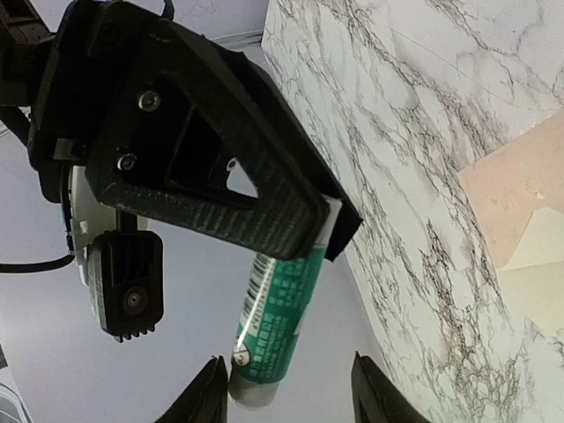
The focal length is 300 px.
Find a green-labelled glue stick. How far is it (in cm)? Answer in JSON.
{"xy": [280, 285], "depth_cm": 7.8}
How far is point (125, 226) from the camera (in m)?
0.124
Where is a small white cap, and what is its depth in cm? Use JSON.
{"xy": [253, 396], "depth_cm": 8.6}
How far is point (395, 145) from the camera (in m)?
0.364
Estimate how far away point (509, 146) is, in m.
0.201
